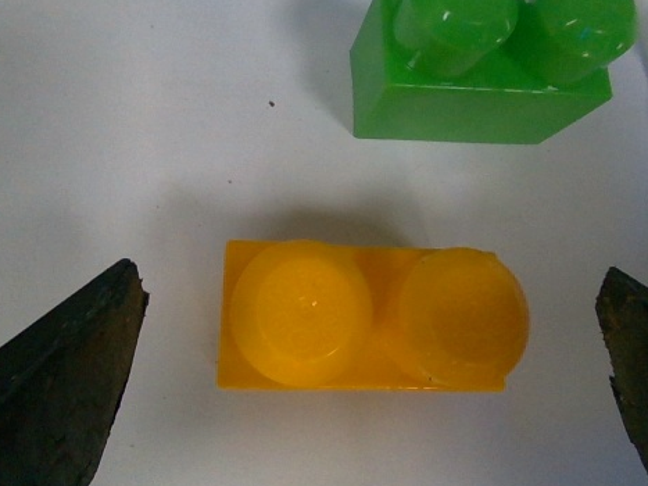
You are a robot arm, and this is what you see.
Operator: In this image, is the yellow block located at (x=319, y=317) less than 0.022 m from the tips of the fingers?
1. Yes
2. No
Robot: 1
